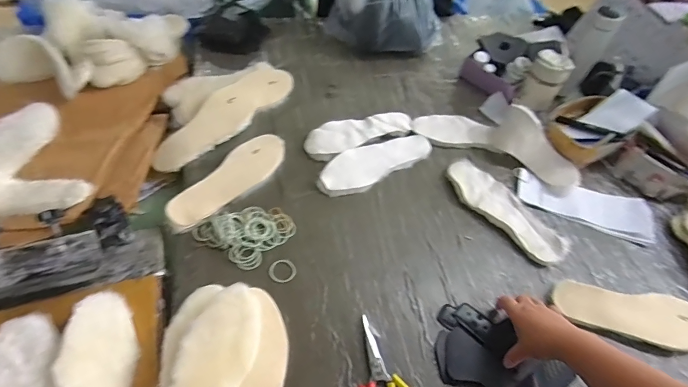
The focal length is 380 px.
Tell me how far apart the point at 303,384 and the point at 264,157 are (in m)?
0.43

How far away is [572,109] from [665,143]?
0.19 metres

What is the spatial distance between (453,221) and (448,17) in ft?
2.48

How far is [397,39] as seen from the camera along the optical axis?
1.02m

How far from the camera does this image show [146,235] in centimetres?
66.7

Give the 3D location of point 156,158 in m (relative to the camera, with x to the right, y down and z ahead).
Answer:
(-0.377, -0.071, 0.754)

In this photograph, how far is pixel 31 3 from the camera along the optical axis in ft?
3.14

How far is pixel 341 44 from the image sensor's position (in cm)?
112.1

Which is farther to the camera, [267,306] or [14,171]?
[14,171]

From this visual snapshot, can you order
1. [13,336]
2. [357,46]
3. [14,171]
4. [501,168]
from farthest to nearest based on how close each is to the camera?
1. [357,46]
2. [501,168]
3. [14,171]
4. [13,336]

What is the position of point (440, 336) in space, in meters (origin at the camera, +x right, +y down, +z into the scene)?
(0.154, 0.228, 0.598)

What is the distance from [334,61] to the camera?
3.401 feet

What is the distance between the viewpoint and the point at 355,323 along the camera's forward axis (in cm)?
60.3

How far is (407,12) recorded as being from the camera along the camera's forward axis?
97.8 cm

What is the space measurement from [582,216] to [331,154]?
530 millimetres

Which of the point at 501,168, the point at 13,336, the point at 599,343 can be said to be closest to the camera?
the point at 599,343

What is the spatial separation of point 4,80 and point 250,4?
2.868 ft

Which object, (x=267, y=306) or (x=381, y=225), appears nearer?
(x=267, y=306)

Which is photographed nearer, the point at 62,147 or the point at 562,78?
the point at 62,147

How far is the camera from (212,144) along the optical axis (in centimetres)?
79.0

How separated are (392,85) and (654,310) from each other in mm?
725

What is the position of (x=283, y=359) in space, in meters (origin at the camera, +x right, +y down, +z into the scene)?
(-0.087, 0.239, 0.541)

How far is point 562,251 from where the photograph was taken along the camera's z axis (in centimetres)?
70.4
